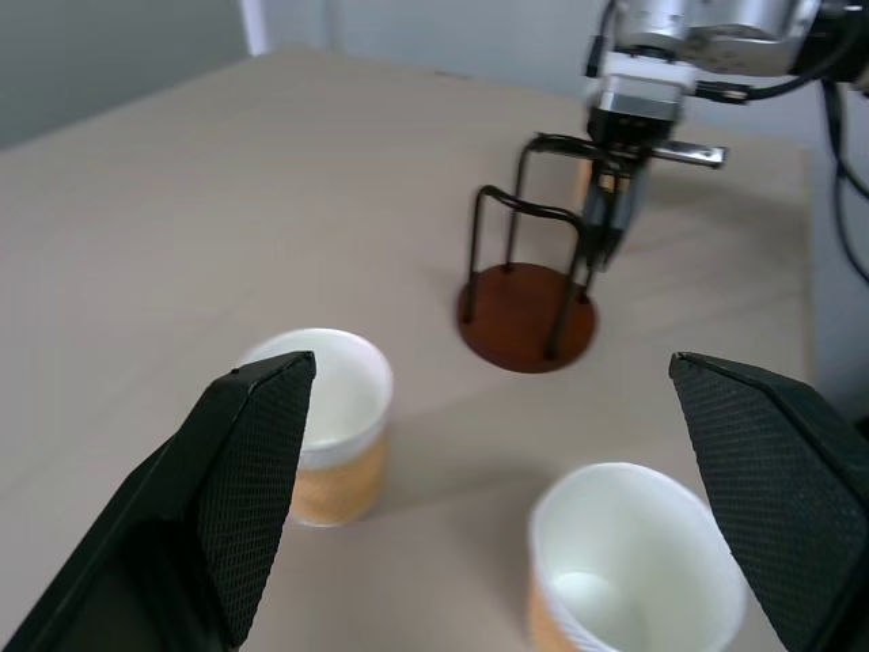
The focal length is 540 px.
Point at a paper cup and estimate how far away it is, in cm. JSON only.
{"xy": [342, 461], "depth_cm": 22.5}
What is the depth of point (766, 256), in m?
0.440
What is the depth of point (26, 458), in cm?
29.8
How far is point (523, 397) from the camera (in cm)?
33.2
